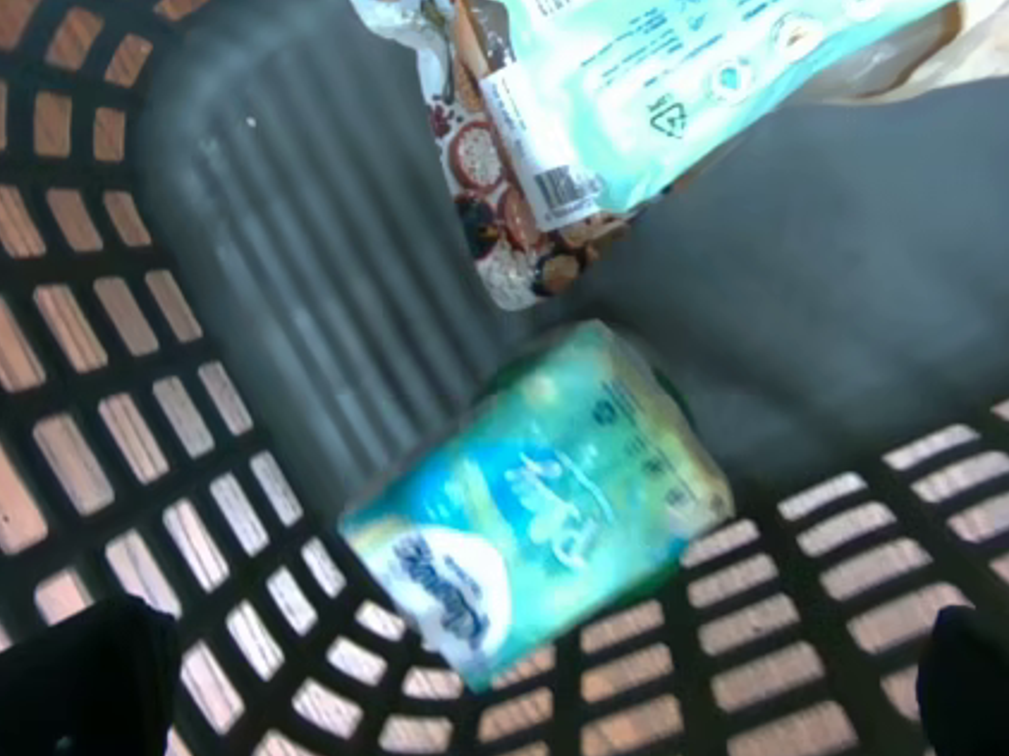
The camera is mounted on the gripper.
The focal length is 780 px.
The teal packet near (548, 510) has a depth from the camera of 16.3 cm.
The true length of the teal packet near (548, 510), not its pixel size, is 7.6 cm.
Edge to edge, the teal packet near (548, 510) spans 5.0 cm.
